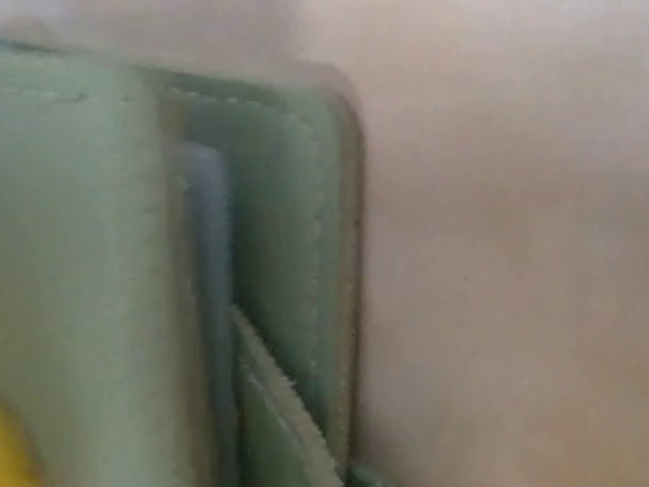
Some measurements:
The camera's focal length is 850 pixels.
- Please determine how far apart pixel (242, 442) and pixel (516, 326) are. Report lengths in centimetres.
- approximately 3.8 cm
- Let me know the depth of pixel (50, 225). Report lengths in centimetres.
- approximately 9.1 cm
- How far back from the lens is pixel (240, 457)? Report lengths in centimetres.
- approximately 9.9 cm
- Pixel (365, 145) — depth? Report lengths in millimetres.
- approximately 82 mm
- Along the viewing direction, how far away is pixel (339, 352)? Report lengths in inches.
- approximately 3.5 in
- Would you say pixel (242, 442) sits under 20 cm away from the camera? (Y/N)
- Y
